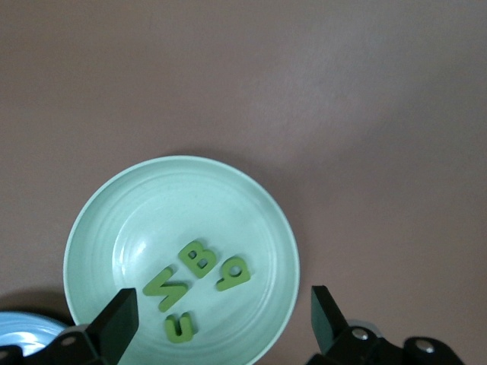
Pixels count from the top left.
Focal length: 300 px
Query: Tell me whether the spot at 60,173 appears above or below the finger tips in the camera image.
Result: above
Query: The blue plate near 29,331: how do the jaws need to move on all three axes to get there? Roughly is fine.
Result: 0.18 m left / 0.08 m down / 0.09 m forward
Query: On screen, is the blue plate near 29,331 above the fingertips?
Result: no
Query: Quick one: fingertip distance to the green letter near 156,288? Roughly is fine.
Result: 0.13 m
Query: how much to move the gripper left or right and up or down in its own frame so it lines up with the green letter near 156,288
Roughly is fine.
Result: 0.07 m left / 0.05 m down
